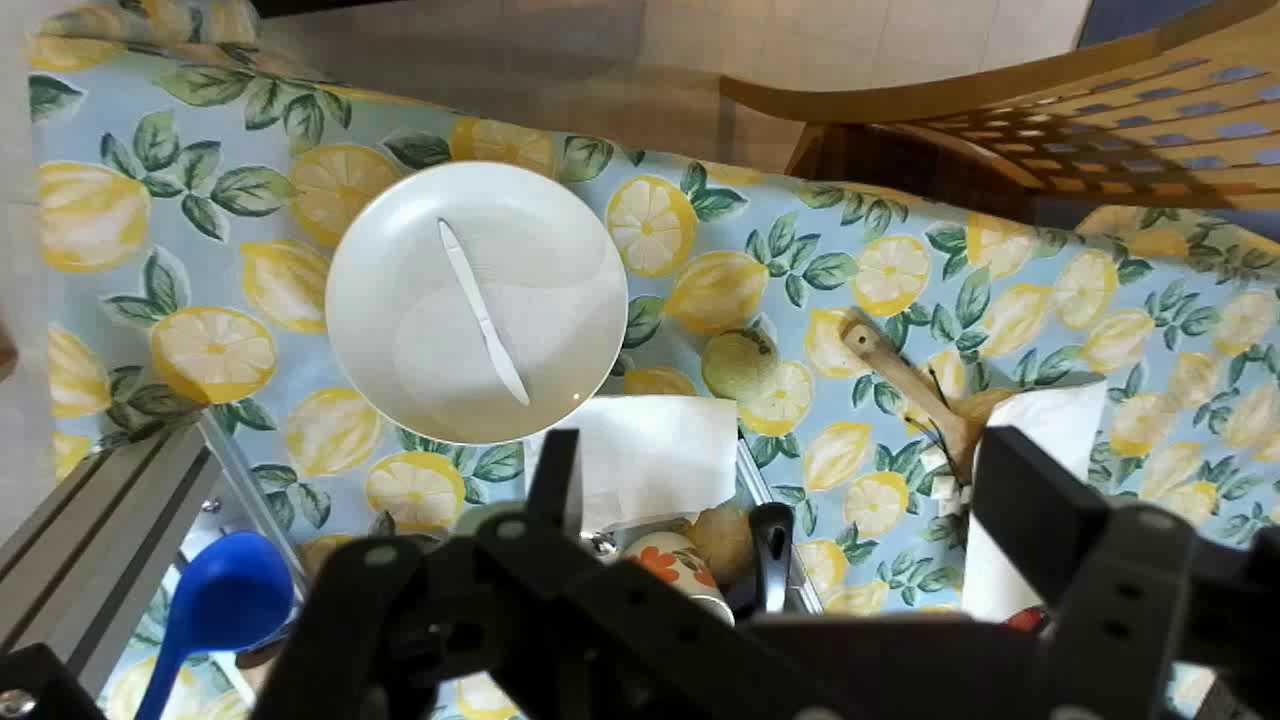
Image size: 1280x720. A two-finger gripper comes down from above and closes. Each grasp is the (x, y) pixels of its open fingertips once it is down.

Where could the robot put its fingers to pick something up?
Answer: [[452, 306], [500, 298]]

